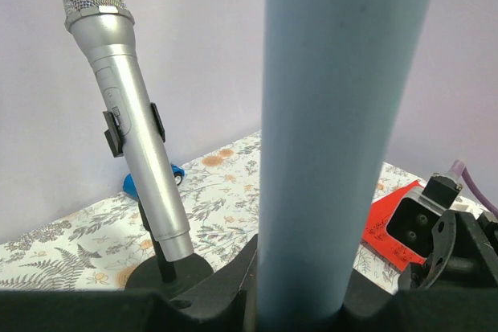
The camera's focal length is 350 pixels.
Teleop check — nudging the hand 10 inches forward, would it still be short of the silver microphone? No.
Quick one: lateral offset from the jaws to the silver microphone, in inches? 5.7 inches to the left.
